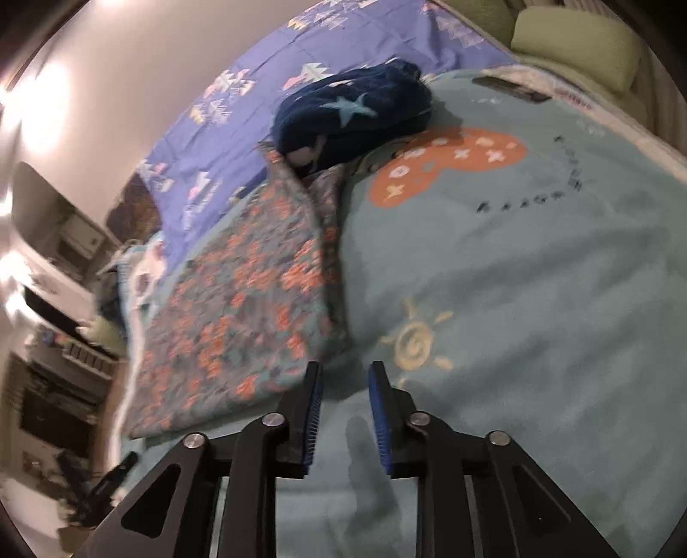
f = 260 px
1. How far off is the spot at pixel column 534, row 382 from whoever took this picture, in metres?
I'd say 0.090 m.
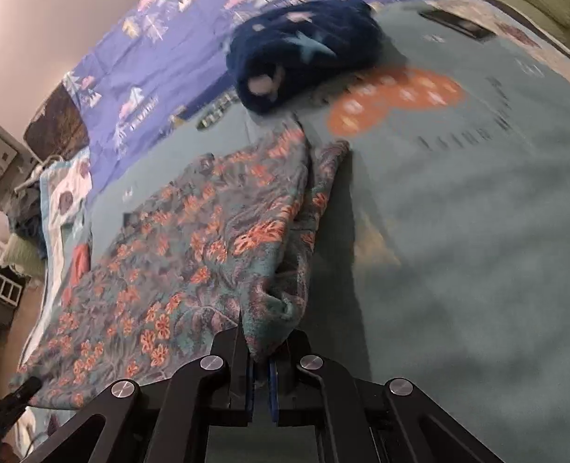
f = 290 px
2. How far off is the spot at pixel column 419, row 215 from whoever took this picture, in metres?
I'd say 0.181 m.
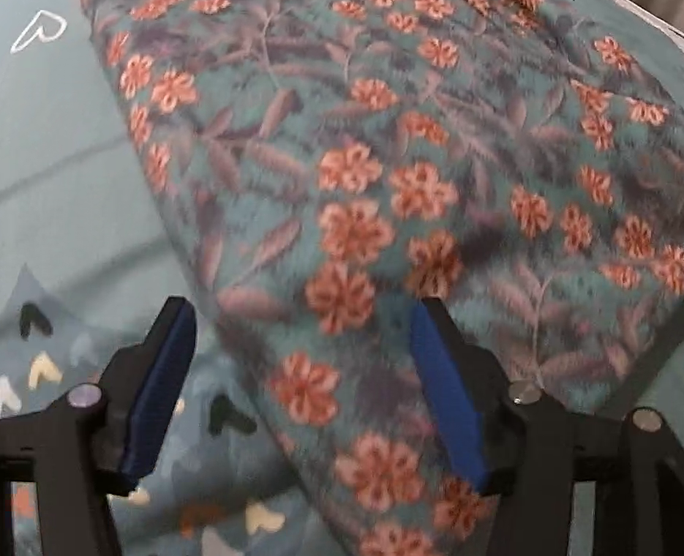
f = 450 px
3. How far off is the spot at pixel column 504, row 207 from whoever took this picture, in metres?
I'd say 0.140 m.
